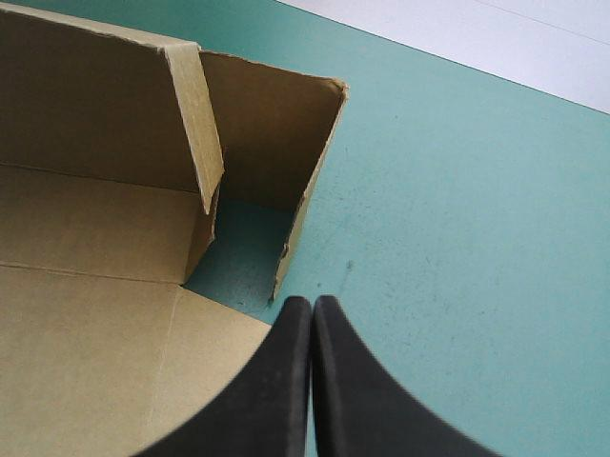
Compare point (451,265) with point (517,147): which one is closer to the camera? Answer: point (451,265)
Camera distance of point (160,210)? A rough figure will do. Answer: 0.43 meters
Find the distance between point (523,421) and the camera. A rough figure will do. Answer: 0.40 meters
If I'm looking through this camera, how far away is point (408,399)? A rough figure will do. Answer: 0.08 meters
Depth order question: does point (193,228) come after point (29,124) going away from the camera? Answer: yes
